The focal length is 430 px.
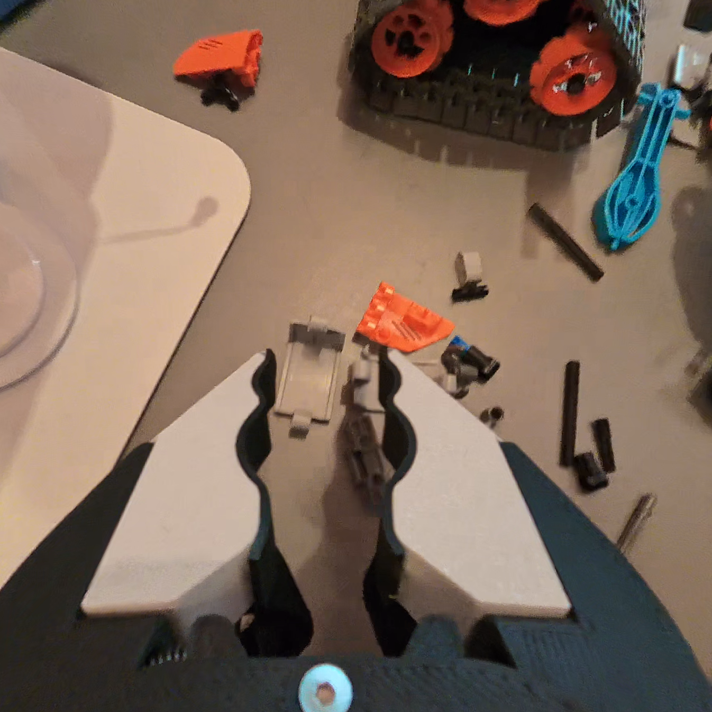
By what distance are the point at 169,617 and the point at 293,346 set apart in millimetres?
138

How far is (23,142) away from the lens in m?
0.195

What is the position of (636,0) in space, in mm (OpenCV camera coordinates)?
(111, -141, 195)

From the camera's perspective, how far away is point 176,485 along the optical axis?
0.255 ft

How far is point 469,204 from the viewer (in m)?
0.220

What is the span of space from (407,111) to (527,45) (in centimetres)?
7.4

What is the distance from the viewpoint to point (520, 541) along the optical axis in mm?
70

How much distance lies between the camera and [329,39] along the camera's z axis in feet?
0.774

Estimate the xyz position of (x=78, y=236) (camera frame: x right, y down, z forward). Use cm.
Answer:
(-12.3, -5.2, 18.7)

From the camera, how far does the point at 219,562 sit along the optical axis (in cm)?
6.3

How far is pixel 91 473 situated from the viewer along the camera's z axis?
6.31 inches

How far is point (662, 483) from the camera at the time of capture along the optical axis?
19.4cm

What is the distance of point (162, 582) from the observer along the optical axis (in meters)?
0.060

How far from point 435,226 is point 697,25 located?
0.102 m

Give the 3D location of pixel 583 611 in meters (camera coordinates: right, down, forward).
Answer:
(0.033, 0.037, 0.060)

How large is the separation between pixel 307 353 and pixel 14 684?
149mm
